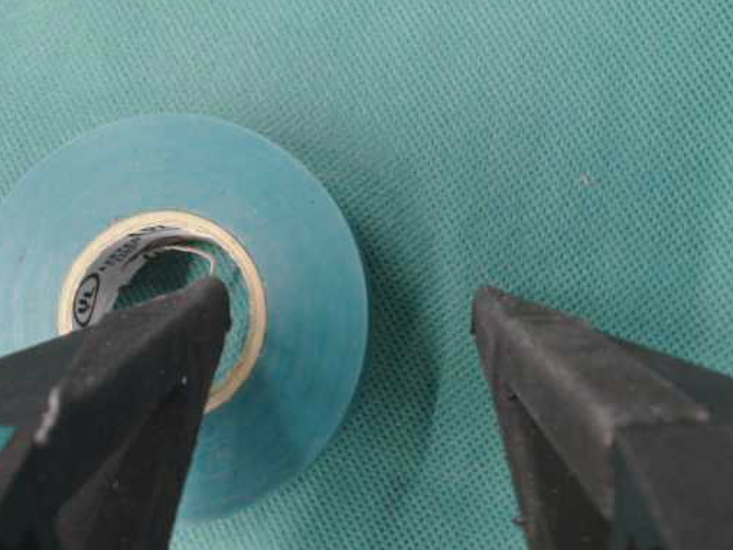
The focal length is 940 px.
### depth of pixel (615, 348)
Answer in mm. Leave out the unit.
115

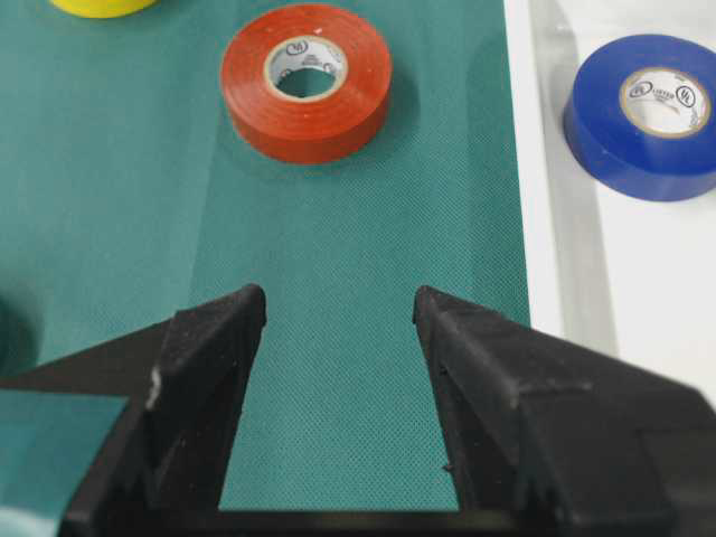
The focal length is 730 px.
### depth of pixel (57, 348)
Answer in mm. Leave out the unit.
283

